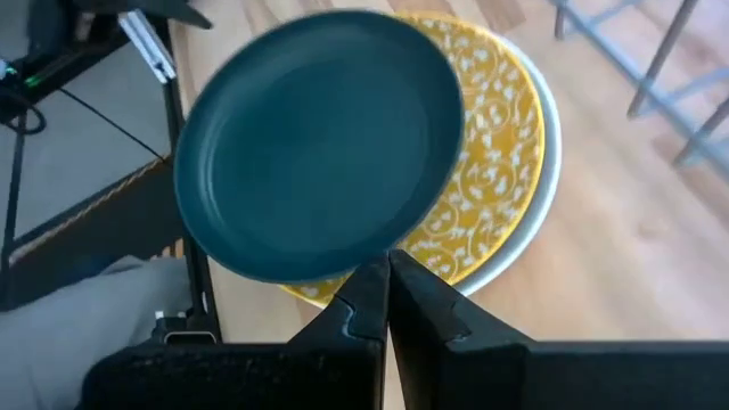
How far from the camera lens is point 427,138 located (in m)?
0.22

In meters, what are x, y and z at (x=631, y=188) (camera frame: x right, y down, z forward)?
(0.160, -0.008, 0.220)

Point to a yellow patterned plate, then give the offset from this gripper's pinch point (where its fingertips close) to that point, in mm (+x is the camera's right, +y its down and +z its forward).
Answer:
(490, 171), offset (65, -37, 112)

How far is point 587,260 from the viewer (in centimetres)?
21.4

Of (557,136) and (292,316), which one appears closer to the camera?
(557,136)

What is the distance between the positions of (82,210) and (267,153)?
1.97 meters

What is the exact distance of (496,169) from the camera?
0.717 feet

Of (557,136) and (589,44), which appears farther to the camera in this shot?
(589,44)

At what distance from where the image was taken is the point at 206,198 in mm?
257

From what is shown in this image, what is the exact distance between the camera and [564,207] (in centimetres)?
22.9

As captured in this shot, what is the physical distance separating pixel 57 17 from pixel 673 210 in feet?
1.33

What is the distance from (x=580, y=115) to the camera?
0.25 metres

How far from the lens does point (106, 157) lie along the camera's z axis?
1.92m

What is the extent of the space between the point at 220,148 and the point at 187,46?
0.23 metres

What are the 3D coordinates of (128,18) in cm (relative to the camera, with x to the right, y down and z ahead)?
(-24.9, -19.4, 38.9)

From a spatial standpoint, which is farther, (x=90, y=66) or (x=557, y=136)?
(x=90, y=66)

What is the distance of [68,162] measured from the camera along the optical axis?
2028mm

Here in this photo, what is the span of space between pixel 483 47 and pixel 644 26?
114 millimetres
